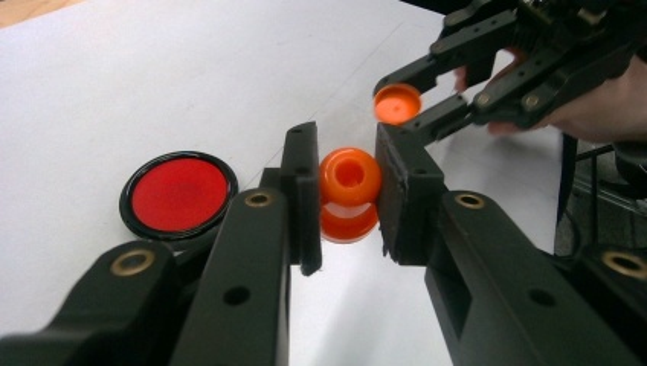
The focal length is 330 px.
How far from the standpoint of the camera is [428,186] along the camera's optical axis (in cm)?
8.0

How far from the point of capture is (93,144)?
233 mm

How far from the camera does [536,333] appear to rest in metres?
0.043

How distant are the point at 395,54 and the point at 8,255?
355 millimetres

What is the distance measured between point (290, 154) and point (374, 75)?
0.268 m

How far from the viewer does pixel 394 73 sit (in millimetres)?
197

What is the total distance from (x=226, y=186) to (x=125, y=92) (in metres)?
0.143

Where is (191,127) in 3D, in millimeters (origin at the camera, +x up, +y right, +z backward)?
(43, -102, -254)

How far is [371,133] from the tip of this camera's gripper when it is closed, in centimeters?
17.3

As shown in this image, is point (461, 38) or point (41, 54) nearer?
point (461, 38)

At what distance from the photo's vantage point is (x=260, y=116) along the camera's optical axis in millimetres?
271

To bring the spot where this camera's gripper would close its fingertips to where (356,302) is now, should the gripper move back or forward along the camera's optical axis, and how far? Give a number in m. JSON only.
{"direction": "forward", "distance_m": 0.076}

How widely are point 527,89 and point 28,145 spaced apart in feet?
1.032

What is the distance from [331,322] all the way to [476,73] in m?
0.179

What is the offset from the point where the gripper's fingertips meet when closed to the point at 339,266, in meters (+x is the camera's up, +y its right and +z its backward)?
(-0.054, 0.005, -0.089)

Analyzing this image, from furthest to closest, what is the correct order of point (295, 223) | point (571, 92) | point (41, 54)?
1. point (41, 54)
2. point (571, 92)
3. point (295, 223)

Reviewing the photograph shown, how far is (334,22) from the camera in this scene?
38.7 cm

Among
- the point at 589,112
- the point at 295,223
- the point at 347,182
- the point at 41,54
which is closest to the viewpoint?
the point at 295,223

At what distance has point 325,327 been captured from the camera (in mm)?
174

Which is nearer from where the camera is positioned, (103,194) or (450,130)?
(450,130)

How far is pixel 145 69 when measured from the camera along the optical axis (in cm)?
29.2

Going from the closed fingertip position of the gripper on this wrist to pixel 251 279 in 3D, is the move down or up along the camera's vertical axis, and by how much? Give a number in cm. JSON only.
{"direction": "down", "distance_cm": 2.0}

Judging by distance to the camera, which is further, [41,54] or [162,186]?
[41,54]

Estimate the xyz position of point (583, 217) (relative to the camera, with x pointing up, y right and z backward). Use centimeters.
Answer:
(-10.9, 83.3, -105.1)

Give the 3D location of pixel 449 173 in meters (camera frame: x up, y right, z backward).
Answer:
(0.008, 0.097, -0.255)

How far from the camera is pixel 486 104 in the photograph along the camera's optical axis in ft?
0.558

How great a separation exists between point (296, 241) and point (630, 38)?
190 millimetres
